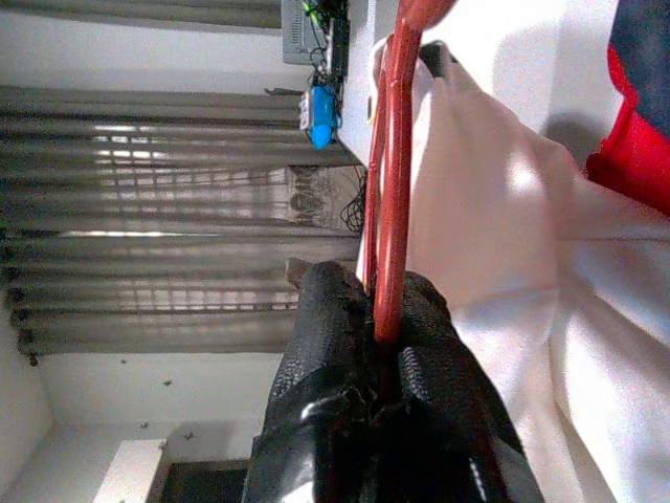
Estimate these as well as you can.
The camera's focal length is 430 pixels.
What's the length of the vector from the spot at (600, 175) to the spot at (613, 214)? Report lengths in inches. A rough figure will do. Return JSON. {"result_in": 1}
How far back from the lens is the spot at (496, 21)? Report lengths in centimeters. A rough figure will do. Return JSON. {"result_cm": 30}
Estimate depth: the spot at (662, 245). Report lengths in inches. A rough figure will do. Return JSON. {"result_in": 6}
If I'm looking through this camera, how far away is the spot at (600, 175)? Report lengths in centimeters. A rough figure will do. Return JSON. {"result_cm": 20}
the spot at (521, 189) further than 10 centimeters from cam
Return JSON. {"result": true}
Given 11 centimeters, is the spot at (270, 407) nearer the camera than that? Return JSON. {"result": true}
